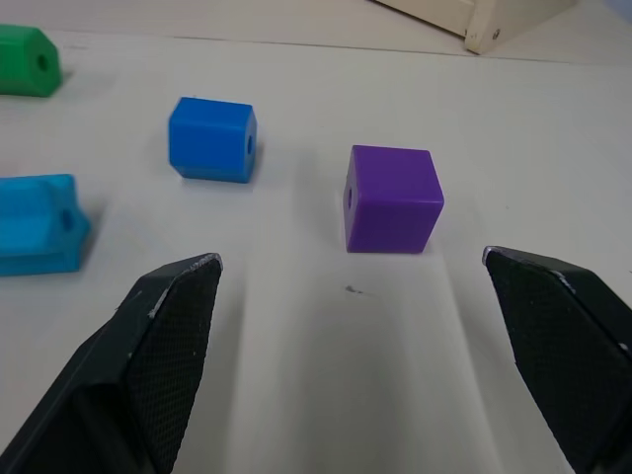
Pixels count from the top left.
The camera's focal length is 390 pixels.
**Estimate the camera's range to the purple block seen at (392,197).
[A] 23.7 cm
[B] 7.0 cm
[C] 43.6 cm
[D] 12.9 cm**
D

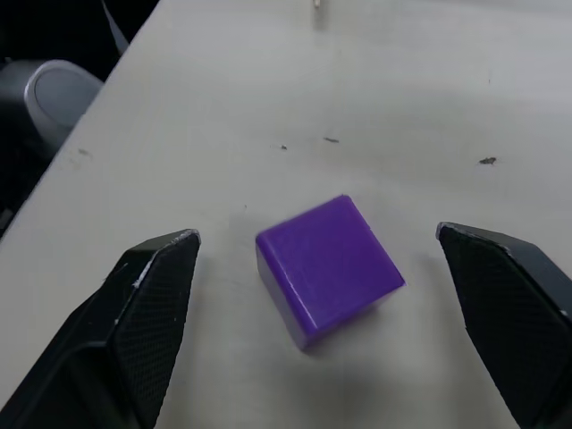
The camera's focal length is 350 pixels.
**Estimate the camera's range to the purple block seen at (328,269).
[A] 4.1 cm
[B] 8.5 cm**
B

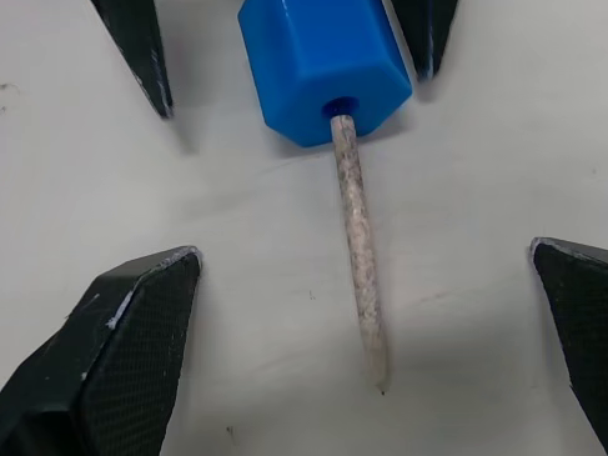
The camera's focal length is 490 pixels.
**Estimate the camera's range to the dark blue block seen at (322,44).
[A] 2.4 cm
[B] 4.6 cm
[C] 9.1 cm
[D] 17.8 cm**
C

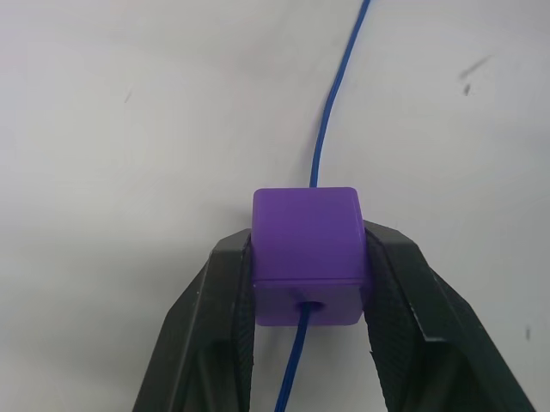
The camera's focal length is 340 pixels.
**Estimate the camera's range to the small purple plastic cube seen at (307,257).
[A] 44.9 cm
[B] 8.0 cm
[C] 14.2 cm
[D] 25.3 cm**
B

